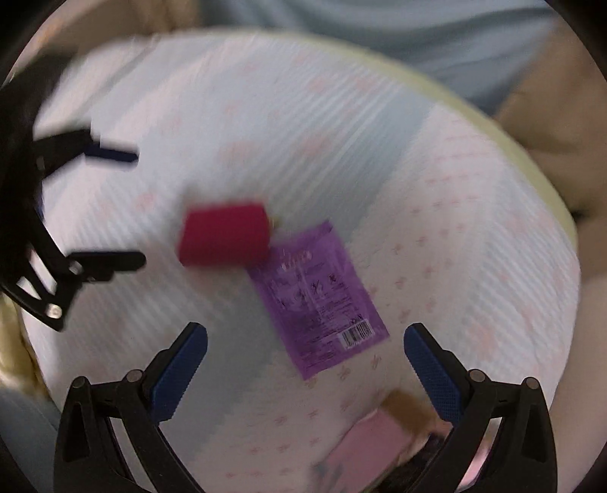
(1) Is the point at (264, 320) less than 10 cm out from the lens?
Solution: no
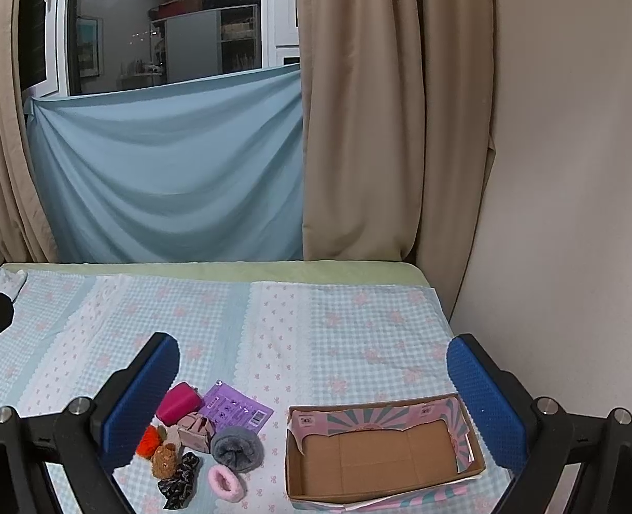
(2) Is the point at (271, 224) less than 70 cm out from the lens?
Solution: no
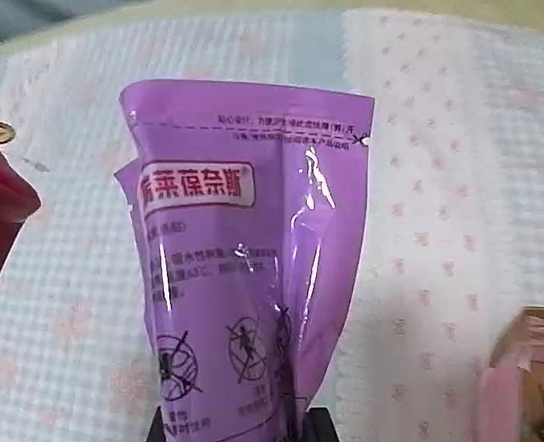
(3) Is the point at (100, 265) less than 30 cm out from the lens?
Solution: no
